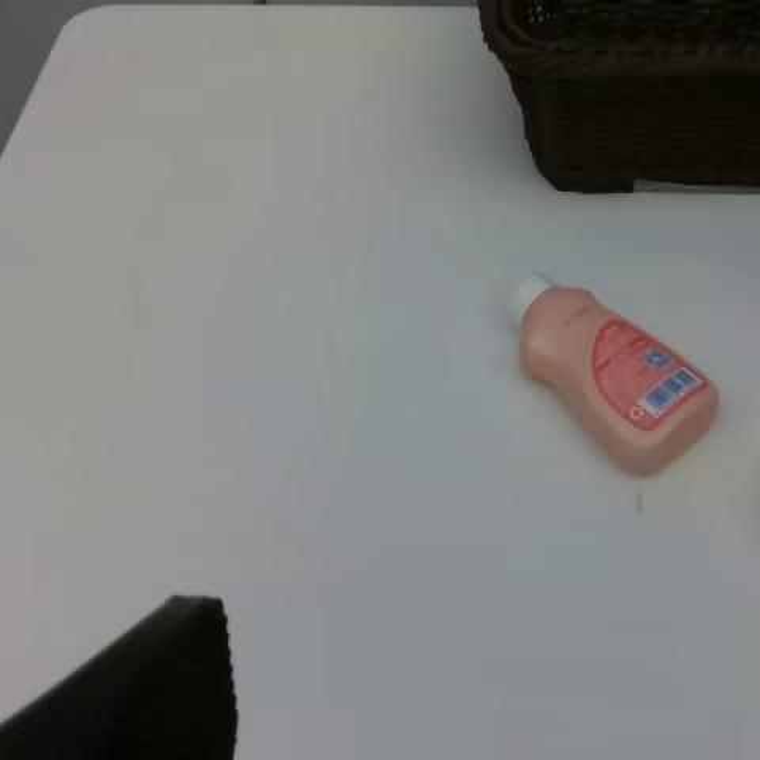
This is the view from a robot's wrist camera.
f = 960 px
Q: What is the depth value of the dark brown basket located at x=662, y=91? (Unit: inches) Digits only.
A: 18.3
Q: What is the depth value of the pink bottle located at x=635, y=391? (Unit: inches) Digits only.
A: 16.1
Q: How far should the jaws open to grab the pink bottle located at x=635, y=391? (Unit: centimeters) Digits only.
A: 4.6
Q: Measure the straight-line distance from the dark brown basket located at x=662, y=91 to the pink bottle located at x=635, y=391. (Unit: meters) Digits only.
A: 0.155
